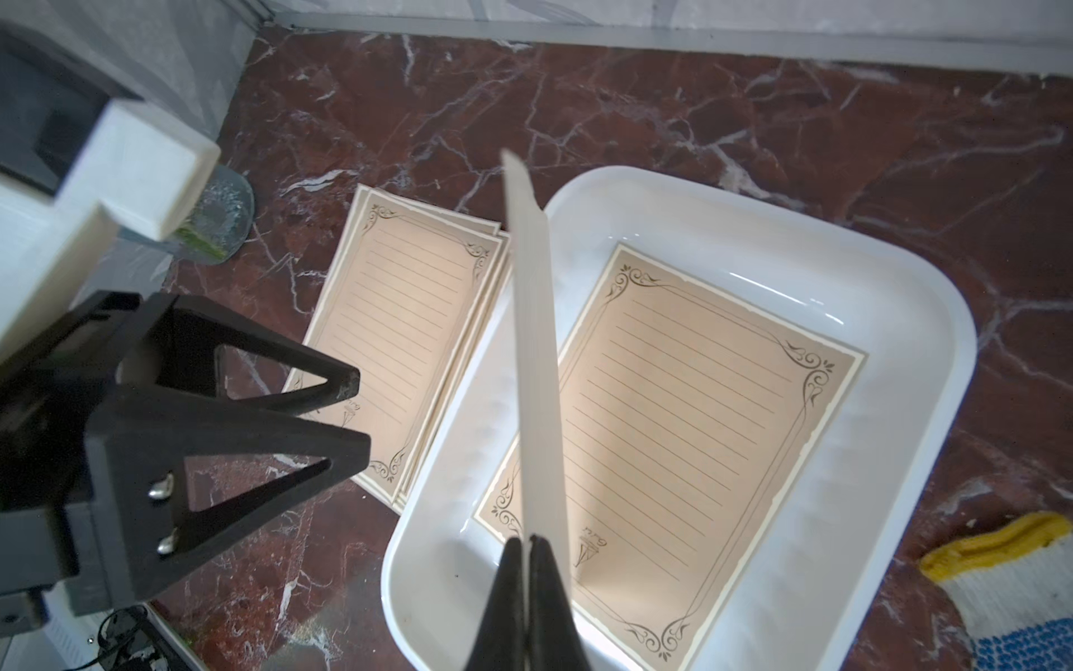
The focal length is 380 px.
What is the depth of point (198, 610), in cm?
42.5
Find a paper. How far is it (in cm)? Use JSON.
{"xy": [702, 392], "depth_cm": 28.4}
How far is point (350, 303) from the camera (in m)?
0.413
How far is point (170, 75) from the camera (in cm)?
51.5
